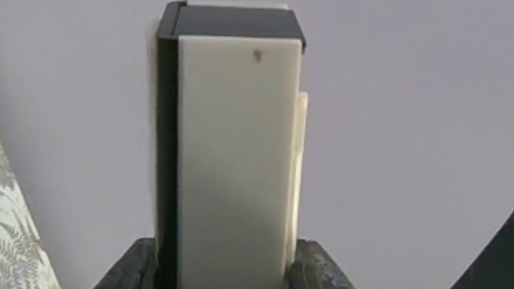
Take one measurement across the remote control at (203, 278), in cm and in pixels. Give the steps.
Actual size ≈ 2.1 cm
Edges: (158, 278), (285, 278)
Size in pixels = 285 − 158 = 127 px
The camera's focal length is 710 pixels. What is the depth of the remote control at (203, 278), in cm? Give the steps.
Depth = focal length × actual size ÷ size in pixels = 710 × 2.1 ÷ 127 = 11.7 cm
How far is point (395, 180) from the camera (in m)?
0.799
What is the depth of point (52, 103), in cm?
81.8
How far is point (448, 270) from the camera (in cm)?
81.0
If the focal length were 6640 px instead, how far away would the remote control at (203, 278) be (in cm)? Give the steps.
Depth = focal length × actual size ÷ size in pixels = 6640 × 2.1 ÷ 127 = 109.8 cm
